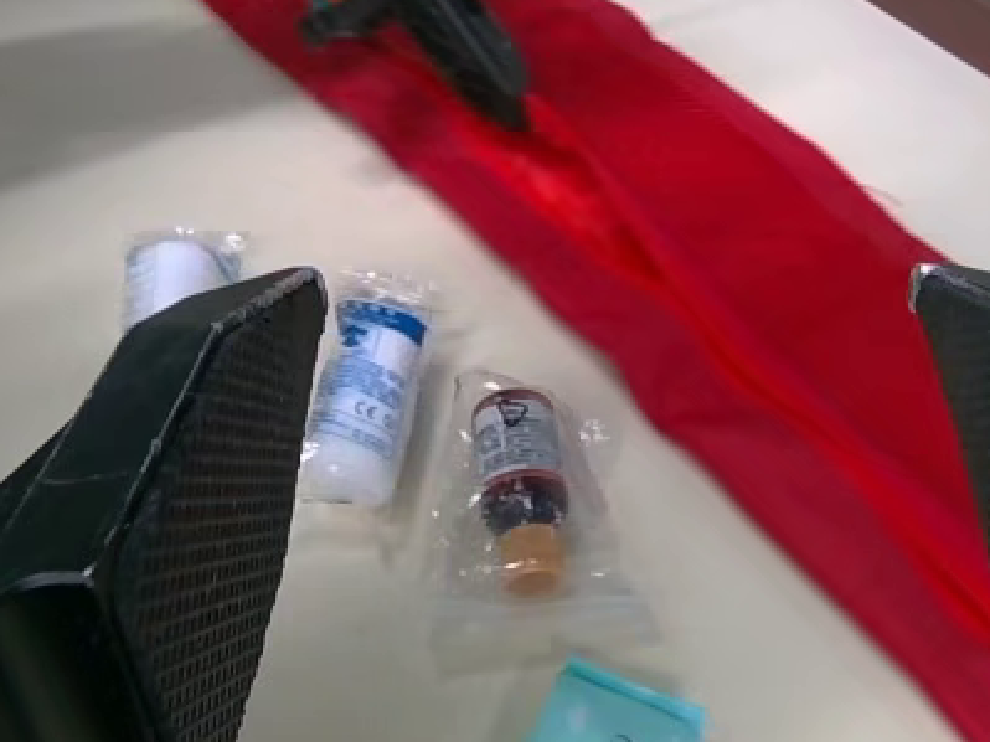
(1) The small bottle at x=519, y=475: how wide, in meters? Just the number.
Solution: 0.027
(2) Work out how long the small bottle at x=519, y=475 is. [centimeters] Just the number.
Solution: 6.4
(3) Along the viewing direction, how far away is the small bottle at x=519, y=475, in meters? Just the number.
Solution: 0.297
